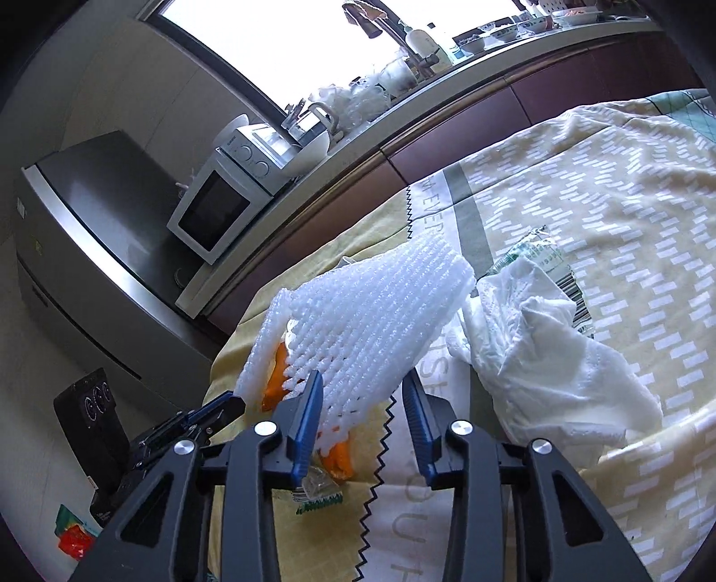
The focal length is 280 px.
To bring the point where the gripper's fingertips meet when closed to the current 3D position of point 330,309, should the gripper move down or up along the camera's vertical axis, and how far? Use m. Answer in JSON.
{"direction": "up", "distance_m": 0.037}

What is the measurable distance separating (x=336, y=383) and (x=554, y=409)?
9.0 cm

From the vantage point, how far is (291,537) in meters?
0.13

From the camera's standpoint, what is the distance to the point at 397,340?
0.11m

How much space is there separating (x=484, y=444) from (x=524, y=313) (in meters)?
0.04

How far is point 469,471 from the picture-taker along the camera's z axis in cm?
5.9

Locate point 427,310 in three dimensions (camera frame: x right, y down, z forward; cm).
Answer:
(2.8, 0.0, 11.0)

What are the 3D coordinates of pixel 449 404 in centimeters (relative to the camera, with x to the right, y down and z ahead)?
(3.2, 3.4, 9.1)

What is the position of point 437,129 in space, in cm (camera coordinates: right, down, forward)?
(15.8, -36.9, 45.9)

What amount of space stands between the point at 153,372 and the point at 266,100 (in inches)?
48.42

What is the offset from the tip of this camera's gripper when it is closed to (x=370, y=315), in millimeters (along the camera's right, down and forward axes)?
(4, -34, -4)

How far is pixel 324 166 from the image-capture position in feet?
1.70

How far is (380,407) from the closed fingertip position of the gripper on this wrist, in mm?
40

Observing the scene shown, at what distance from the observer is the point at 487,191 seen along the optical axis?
0.704ft

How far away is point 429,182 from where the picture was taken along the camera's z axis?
285mm

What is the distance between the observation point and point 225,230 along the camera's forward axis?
818 mm

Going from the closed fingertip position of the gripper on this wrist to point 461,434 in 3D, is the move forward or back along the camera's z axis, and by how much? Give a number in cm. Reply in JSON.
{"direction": "back", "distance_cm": 5.6}

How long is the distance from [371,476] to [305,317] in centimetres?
9.7

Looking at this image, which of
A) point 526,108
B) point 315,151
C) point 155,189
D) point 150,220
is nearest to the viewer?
point 526,108

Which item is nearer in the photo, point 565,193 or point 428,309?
point 428,309

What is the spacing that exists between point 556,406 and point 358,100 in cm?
108.3

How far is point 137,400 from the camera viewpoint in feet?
3.44

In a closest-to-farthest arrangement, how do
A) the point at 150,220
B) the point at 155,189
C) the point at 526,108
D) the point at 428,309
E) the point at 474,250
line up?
1. the point at 428,309
2. the point at 474,250
3. the point at 526,108
4. the point at 150,220
5. the point at 155,189

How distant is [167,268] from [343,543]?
0.99m

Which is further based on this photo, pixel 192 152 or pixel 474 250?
pixel 192 152

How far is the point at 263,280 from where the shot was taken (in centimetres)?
70.3

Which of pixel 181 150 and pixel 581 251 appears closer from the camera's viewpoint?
pixel 581 251
